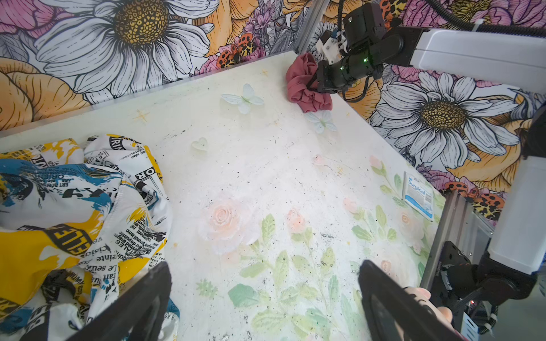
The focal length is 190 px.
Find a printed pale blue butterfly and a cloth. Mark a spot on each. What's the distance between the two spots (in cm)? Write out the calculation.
Printed pale blue butterfly: pixel (249, 98), depth ≈ 54.0 cm
Cloth: pixel (311, 101), depth ≈ 57.3 cm
Gap across the image ≈ 18.4 cm
Depth gap = 57.3 − 54.0 = 3.3 cm
Total distance = √(gap across the image² + depth gap²) = √(18.4² + 3.3²) = 18.7 cm
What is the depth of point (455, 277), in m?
0.416
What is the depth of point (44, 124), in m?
0.361
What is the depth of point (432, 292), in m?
0.426
